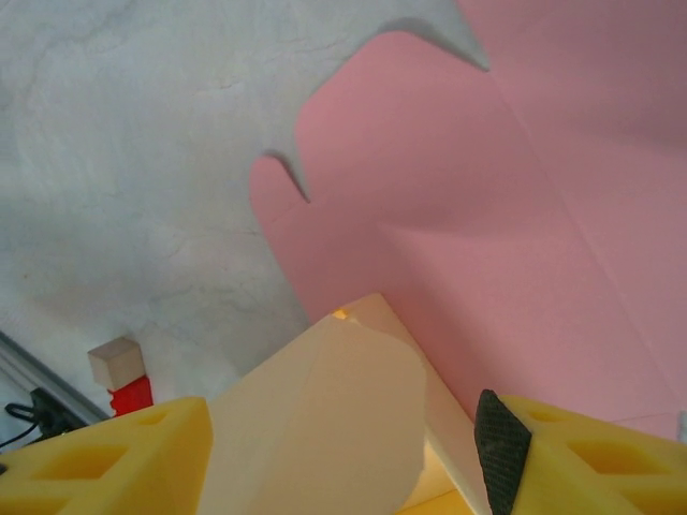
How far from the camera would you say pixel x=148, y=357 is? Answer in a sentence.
Along the camera's viewing axis, pixel x=148, y=357 is 35.6 centimeters out.
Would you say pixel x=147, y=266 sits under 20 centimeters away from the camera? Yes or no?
no
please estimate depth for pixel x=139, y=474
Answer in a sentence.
The z-distance from the camera to pixel x=139, y=474 is 6.2 centimeters.
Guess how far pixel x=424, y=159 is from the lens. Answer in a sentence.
In this image, the depth of pixel x=424, y=159 is roughly 17.6 centimeters.
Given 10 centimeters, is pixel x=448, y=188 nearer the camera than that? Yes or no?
no
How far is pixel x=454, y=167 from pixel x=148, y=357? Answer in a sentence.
The 3D distance between pixel x=454, y=167 and pixel x=148, y=357 comes to 30.4 centimeters.
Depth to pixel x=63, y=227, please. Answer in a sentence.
Looking through the camera, pixel x=63, y=227 is about 37.4 centimeters away.
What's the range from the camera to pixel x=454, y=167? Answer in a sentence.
The camera depth at pixel x=454, y=167 is 17.0 centimeters.
